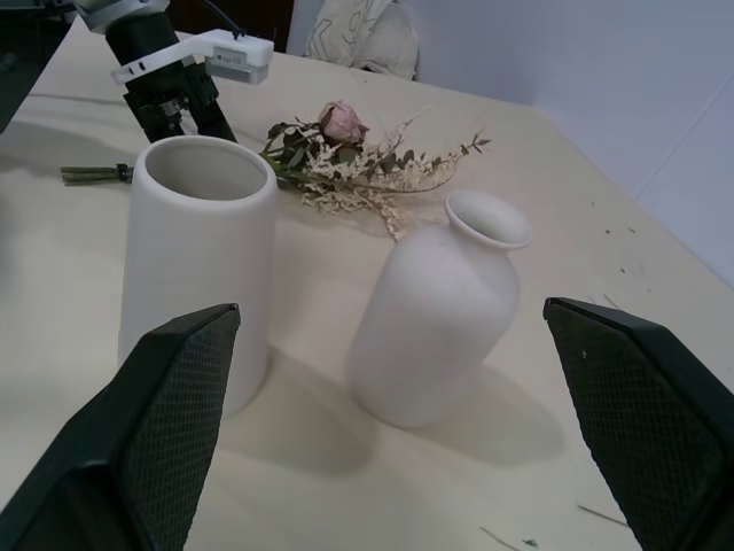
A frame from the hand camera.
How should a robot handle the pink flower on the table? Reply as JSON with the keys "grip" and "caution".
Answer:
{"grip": "hold it lightly by the stems", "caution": "avoid squeezing the petals or the small dry sprigs"}
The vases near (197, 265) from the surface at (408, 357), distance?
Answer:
11.6 centimeters
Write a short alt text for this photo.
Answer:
Two white vases stand on a pale table between dark gripper fingers, with a small bunch of flowers lying behind them.
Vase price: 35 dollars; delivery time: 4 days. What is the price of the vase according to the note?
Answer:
The vase costs 35 dollars.
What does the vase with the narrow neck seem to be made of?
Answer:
It seems to be made of ceramic with a smooth, matte white finish.
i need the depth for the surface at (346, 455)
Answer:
26.1 centimeters
